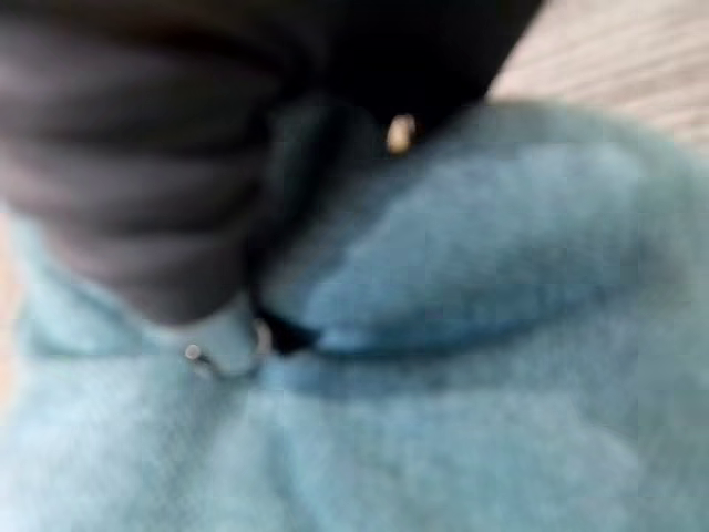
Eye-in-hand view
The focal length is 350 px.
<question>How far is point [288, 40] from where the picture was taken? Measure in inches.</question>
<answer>3.2 in</answer>
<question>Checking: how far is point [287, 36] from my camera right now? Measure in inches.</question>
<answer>3.2 in</answer>
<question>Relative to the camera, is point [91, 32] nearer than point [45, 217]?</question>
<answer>yes</answer>
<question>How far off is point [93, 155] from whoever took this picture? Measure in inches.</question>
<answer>3.2 in</answer>
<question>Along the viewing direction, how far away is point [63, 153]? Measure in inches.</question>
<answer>3.2 in</answer>
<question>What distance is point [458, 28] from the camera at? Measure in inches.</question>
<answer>3.2 in</answer>
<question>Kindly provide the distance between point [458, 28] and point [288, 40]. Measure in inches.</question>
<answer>1.5 in</answer>
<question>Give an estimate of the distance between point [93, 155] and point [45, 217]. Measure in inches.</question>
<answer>1.0 in</answer>
